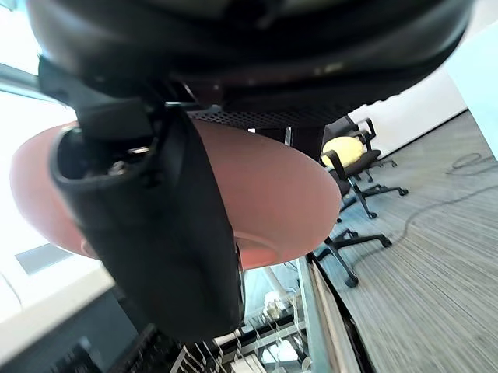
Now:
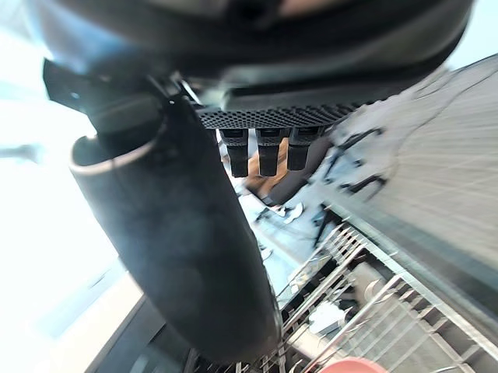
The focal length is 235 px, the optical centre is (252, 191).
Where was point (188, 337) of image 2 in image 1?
on the gripper
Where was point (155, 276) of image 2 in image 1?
on the gripper
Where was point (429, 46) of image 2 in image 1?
on the gripper
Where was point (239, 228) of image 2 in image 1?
on the gripper
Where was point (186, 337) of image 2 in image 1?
on the gripper
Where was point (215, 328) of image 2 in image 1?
on the gripper
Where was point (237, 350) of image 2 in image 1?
on the gripper
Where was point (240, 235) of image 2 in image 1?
on the gripper
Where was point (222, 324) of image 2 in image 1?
on the gripper
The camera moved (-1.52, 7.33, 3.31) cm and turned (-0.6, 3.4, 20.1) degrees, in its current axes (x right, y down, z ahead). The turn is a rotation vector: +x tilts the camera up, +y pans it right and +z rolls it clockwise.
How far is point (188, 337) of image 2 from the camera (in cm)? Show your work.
Same point in image 1: it moves with the camera, so can't triangulate
Depth: about 7.4 cm
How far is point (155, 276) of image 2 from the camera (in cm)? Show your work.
Same point in image 1: it moves with the camera, so can't triangulate
Depth: about 6.2 cm
